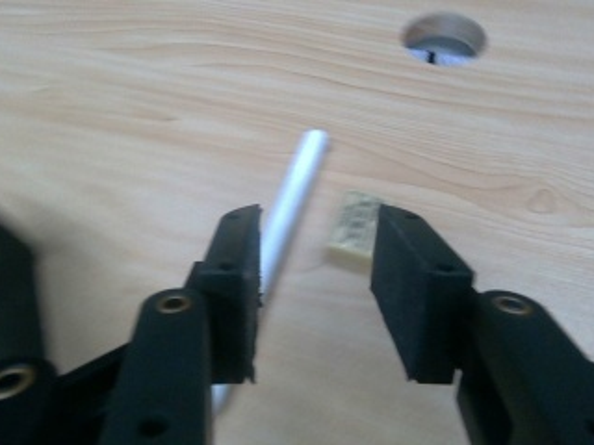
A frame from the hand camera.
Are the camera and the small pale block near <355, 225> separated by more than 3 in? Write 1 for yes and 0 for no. 1
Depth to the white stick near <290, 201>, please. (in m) It's about 0.195 m away.
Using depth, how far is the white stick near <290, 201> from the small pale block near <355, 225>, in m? Roughly 0.034 m.
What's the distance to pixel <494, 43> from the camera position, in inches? I'd say 9.7 in.
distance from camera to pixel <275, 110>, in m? I'd estimate 0.237 m.
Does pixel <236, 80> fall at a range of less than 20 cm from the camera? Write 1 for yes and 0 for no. 0
